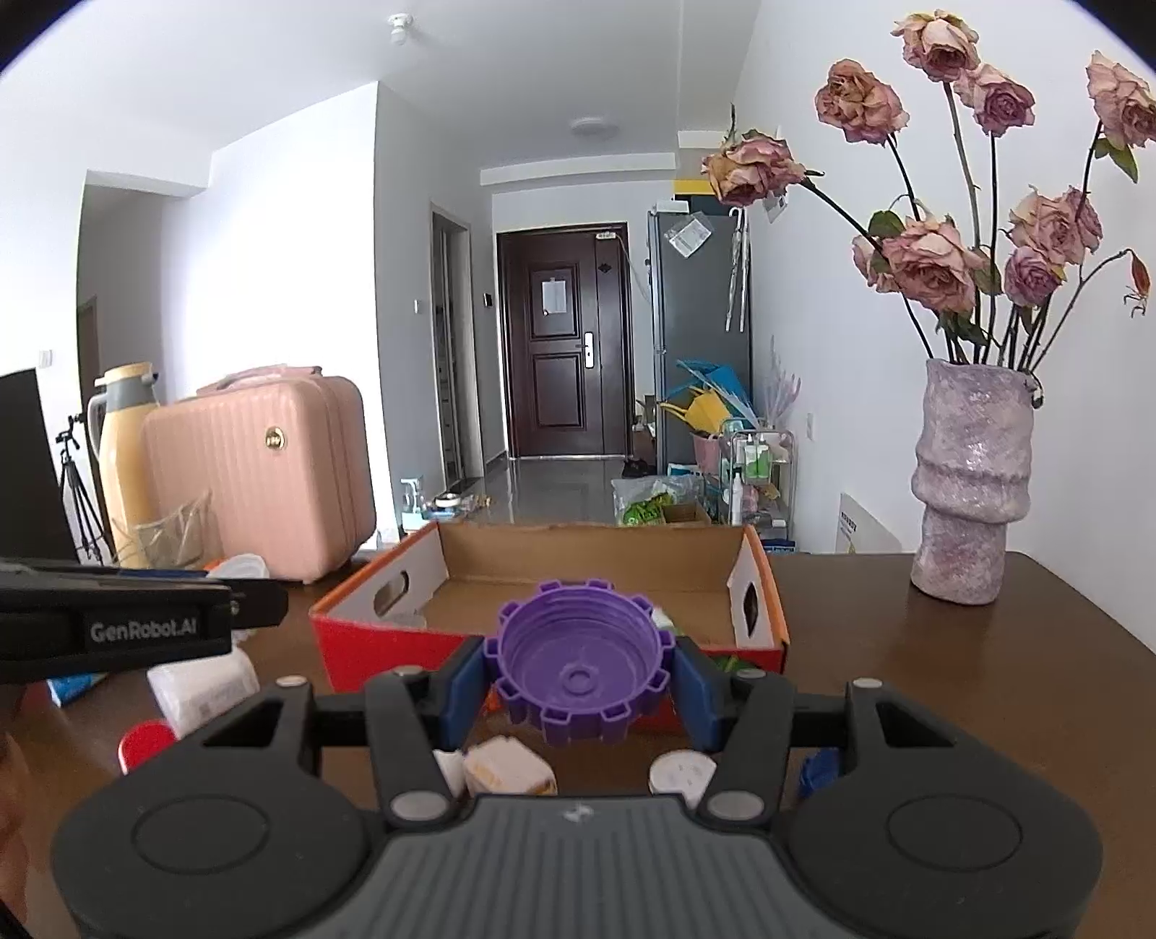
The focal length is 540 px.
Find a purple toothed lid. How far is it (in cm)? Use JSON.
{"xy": [579, 660], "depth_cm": 13.9}
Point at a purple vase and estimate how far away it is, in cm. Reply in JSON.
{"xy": [973, 454], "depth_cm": 39.8}
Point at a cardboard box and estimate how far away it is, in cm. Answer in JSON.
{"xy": [435, 591], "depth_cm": 54.6}
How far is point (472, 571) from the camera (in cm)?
56.7
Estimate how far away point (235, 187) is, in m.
2.360
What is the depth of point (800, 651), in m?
0.408
